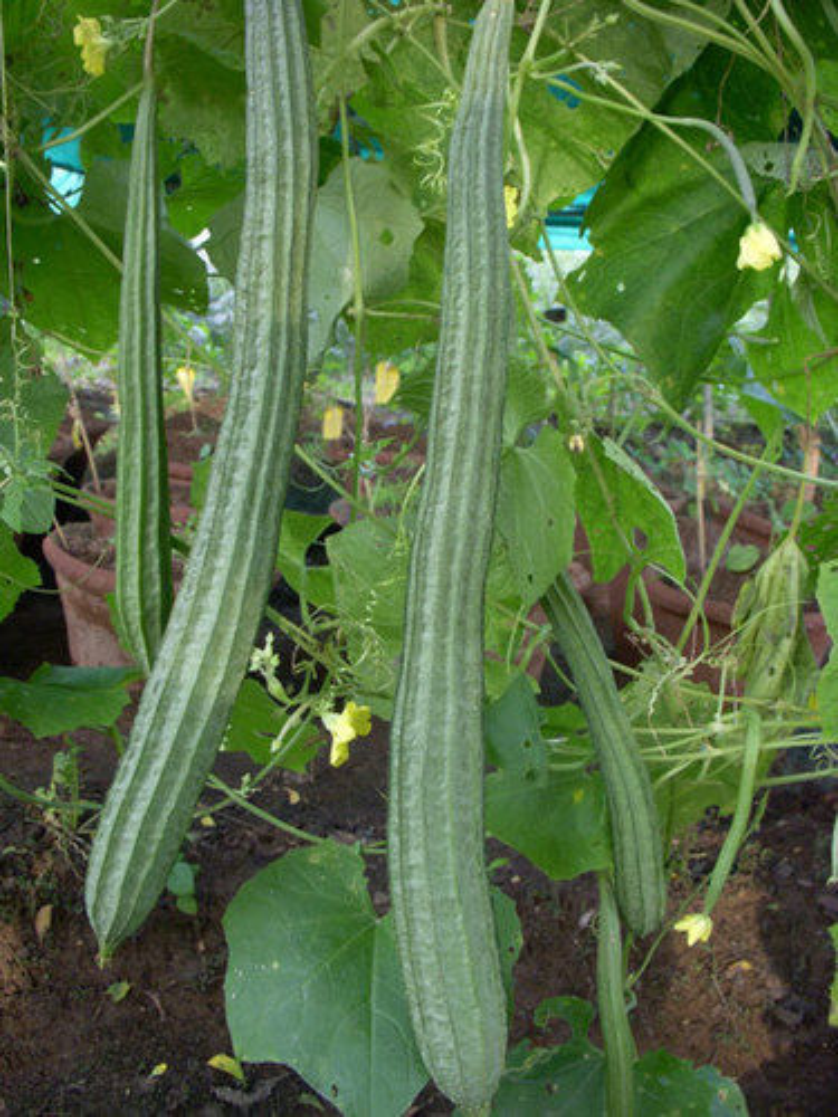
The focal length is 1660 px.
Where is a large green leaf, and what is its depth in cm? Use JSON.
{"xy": [675, 231], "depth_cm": 101.6}
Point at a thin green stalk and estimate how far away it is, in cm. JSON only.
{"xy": [356, 287], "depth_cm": 90.9}
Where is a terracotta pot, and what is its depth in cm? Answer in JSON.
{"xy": [713, 608], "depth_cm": 172.0}
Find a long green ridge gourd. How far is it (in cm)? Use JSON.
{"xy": [144, 412], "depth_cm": 78.7}
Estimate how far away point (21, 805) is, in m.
1.488
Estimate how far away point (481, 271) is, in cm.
74.3
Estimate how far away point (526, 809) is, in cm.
100.2
